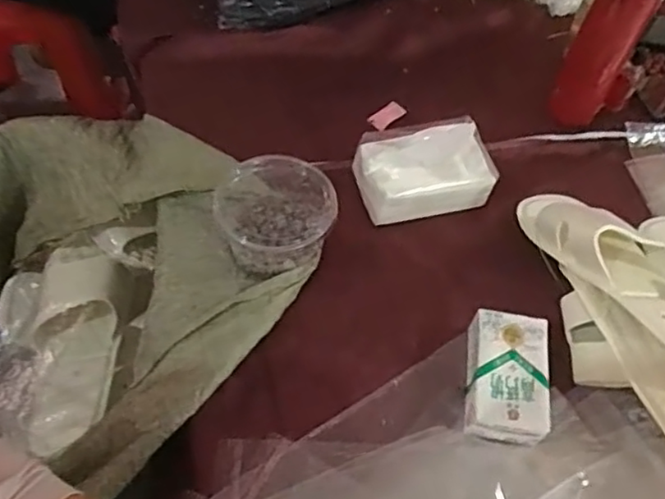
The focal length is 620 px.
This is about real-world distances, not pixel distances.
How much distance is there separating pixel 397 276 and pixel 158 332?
0.800ft

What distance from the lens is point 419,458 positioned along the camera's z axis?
20.56 inches

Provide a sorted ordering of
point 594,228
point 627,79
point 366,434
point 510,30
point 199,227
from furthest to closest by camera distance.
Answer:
point 510,30, point 627,79, point 199,227, point 594,228, point 366,434

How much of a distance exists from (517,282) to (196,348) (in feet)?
1.05

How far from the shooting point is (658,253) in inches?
25.11

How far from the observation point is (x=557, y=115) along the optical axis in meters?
0.79

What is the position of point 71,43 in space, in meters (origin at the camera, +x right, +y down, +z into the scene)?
(-0.506, -0.400, 1.210)

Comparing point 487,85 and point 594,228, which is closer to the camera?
point 594,228

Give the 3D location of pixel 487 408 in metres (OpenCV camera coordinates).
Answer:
(0.130, 0.133, 0.523)

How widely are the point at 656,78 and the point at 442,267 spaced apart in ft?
1.41

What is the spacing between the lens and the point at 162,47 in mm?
802

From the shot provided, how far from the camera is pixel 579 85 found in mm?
761

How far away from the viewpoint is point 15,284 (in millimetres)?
802

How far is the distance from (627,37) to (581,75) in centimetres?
7.2

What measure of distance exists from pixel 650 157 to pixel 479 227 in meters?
0.25

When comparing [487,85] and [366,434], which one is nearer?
[366,434]

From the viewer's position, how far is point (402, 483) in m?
0.51

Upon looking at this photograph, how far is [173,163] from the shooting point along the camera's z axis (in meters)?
0.69

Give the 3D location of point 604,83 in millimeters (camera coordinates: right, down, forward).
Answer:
(327, -200, 749)

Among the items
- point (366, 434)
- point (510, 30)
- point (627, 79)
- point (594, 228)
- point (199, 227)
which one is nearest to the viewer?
point (366, 434)

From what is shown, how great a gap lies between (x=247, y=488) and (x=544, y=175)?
0.48m

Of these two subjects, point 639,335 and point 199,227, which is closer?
point 639,335

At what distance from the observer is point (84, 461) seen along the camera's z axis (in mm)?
544
